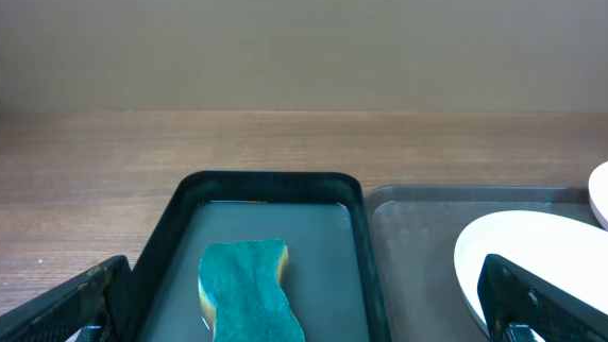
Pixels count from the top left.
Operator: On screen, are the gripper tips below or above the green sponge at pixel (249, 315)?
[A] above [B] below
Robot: A
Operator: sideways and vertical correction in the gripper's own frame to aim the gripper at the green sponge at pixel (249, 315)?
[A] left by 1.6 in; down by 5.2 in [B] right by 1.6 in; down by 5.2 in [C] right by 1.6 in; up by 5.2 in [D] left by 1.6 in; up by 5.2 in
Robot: A
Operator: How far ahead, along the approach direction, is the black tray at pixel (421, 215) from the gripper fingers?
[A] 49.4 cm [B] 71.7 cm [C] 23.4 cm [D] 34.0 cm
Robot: C
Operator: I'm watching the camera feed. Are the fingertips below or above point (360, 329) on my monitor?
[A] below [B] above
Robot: B
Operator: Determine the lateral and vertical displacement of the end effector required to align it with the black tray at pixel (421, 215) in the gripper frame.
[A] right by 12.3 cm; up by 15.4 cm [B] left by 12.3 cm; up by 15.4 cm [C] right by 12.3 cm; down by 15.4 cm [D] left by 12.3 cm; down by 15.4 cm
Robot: C
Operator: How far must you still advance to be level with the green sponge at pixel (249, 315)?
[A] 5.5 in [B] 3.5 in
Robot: B
